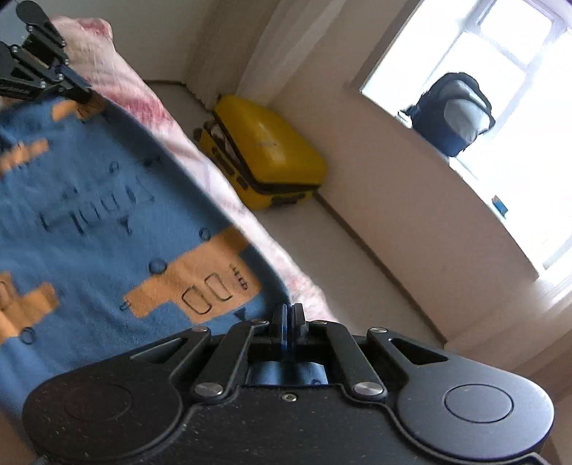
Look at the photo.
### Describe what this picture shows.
A black gripper is over blue fabric with an orange pattern on a bed, with a yellow case on the floor and a dark bag on a bright windowsill beyond.

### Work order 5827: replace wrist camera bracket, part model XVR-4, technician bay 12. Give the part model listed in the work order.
XVR-4

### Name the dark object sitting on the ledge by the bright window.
It looks like a small dark backpack or bag.

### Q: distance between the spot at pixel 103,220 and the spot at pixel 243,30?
1874 mm.

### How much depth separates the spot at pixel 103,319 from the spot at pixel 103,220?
28 mm.

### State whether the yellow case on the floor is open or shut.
The yellow case appears to be shut.

